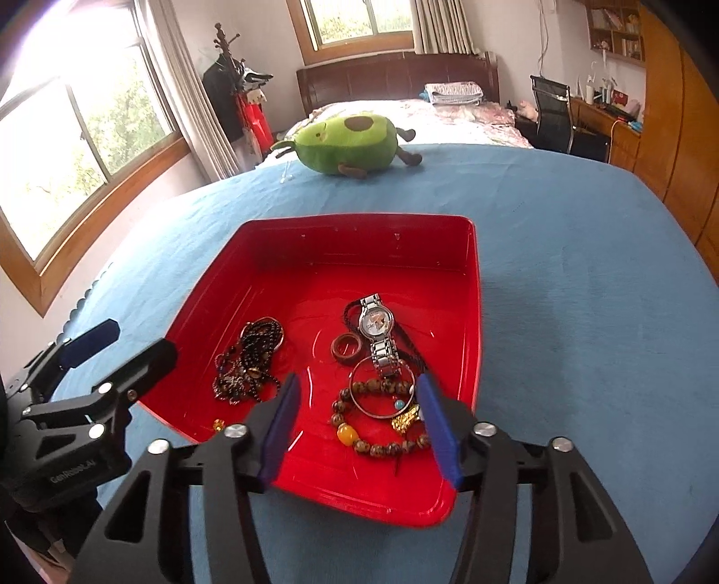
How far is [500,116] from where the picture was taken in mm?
1506

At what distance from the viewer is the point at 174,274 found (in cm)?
38.9

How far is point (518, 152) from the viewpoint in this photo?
42.7 cm

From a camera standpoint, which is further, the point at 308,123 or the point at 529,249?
the point at 308,123

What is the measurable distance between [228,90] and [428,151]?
6.971 feet

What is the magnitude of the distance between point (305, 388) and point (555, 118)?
2.333 meters

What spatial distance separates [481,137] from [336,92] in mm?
1524

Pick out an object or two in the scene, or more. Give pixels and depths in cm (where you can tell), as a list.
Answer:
- red square plastic tray [315, 252]: 29.9 cm
- brown wooden ring [347, 348]
- thin silver bangle [382, 391]
- yellow bead [347, 435]: 18.5 cm
- silver metal wristwatch [378, 333]: 23.1 cm

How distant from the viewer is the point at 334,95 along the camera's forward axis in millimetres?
2011

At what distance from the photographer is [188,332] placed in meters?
0.231

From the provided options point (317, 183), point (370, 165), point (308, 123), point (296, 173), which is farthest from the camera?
point (308, 123)

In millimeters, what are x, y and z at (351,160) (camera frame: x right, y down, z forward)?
(-13, -241, 410)

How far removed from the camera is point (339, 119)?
1.312 ft

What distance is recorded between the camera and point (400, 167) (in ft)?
1.437

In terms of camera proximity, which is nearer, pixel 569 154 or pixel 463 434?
pixel 463 434

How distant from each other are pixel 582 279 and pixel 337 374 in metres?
0.276

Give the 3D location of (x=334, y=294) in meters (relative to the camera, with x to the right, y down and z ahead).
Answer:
(-0.026, -0.012, 0.285)

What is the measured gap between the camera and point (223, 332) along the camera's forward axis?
278mm
